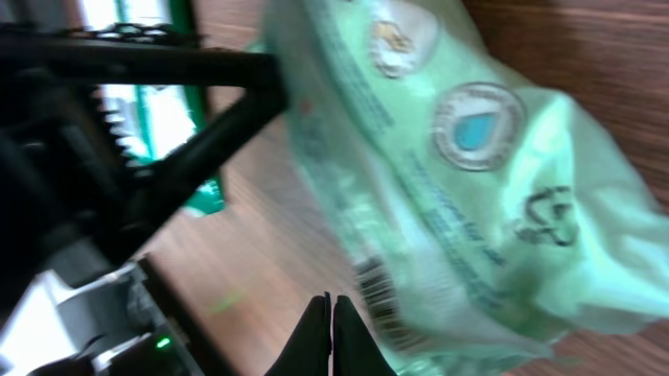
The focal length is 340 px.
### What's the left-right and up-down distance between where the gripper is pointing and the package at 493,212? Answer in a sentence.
To point right at the package at 493,212, I need to shift 3.7 cm to the right and 3.4 cm up.

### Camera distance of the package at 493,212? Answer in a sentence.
From where the picture was taken, the package at 493,212 is about 7.6 cm away.

